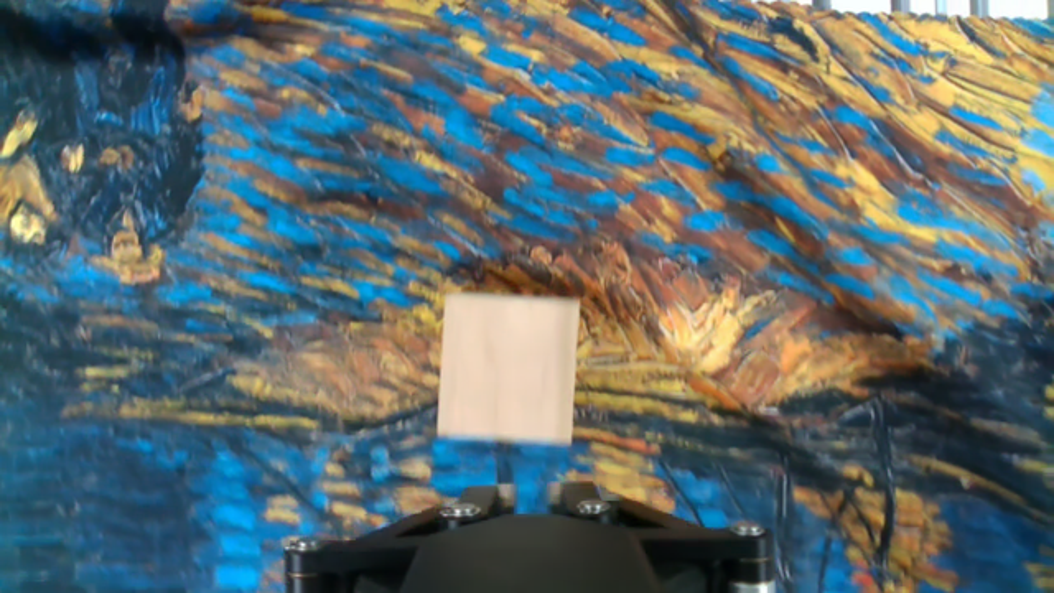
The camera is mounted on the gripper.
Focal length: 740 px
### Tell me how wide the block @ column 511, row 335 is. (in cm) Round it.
6 cm

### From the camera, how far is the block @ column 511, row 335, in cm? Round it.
The depth is 32 cm.

